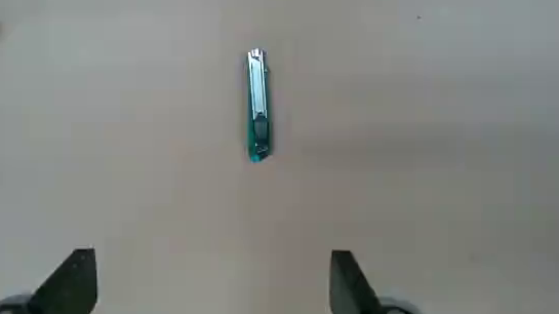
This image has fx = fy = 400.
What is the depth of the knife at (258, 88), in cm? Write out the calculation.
True size ≈ 17.3 cm
Endpoints: (258, 48), (258, 161)
Apparent size = 161 − 48 = 113 px
Depth = focal length × true size ÷ apparent size = 400 × 17.3 ÷ 113 = 61.2 cm
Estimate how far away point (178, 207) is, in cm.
65.0
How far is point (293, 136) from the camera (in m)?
0.623
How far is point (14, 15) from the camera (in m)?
0.608
